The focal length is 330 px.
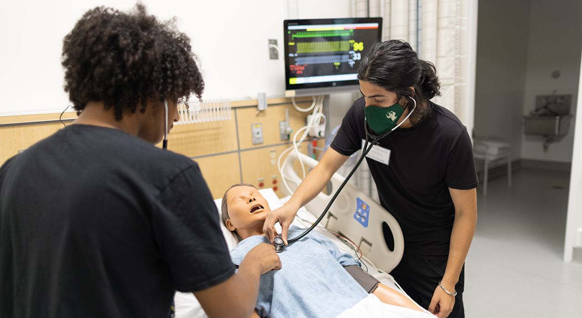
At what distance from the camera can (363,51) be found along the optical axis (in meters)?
2.41

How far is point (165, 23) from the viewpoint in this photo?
687 mm

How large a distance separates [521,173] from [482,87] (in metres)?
1.39

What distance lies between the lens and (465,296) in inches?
80.8

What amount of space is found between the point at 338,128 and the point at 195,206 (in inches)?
72.2

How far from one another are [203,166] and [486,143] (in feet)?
10.9

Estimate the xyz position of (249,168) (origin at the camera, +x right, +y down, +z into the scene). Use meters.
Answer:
(-0.29, 0.07, 2.34)

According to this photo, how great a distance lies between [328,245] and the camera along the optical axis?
4.63 ft

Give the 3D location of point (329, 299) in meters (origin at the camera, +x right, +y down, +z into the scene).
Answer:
(0.13, 0.48, 1.13)

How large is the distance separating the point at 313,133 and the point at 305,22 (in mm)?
794

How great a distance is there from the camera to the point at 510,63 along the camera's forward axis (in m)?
4.66

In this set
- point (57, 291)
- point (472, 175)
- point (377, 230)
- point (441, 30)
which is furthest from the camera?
point (441, 30)

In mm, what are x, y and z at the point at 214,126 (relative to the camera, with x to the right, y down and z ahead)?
(-494, -214, 2160)

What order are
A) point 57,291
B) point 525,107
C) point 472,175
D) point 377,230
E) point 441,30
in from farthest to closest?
point 525,107
point 441,30
point 377,230
point 472,175
point 57,291

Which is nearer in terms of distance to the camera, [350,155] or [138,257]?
[138,257]

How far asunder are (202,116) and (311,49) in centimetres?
88

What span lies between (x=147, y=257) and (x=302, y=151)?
2019mm

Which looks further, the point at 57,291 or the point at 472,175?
the point at 472,175

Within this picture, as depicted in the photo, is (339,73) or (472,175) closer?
(472,175)

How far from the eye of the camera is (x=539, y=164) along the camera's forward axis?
4855 mm

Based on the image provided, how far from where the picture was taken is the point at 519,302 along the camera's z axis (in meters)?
1.98

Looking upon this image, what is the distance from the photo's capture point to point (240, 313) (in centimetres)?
64

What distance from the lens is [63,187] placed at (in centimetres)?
53
